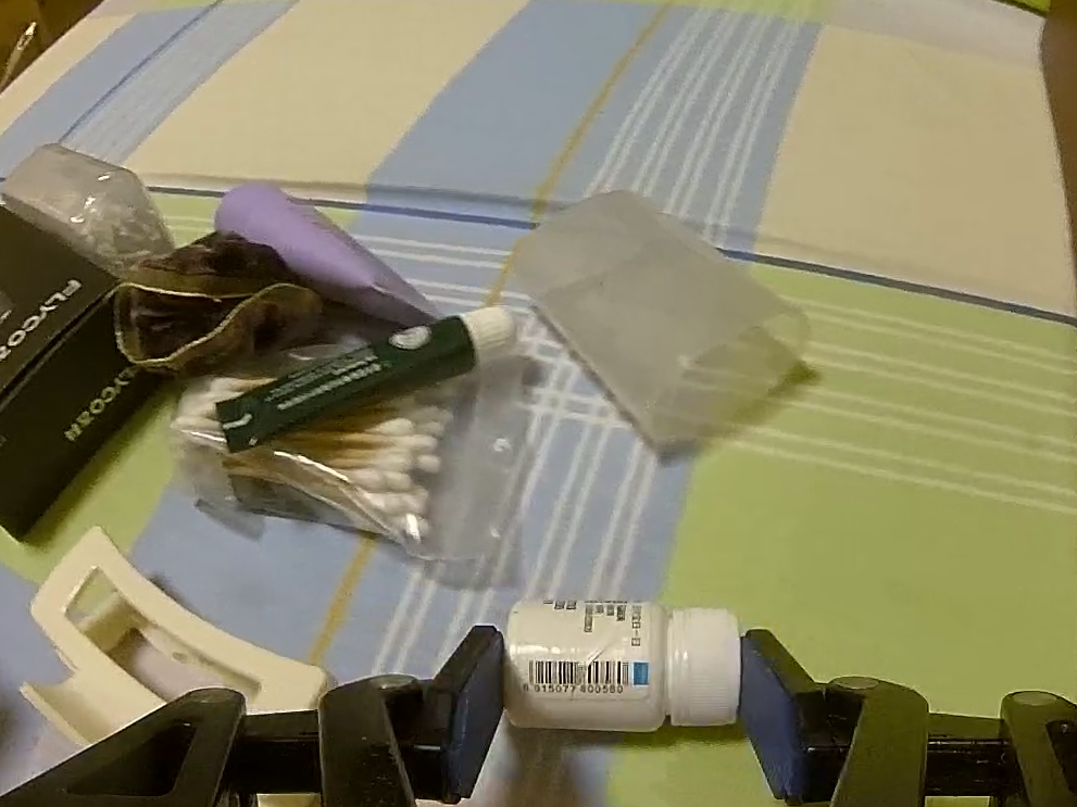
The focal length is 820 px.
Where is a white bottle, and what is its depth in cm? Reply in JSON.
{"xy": [583, 664], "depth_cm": 14.0}
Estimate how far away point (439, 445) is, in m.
0.206
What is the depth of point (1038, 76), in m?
0.324
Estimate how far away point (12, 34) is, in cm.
80.5
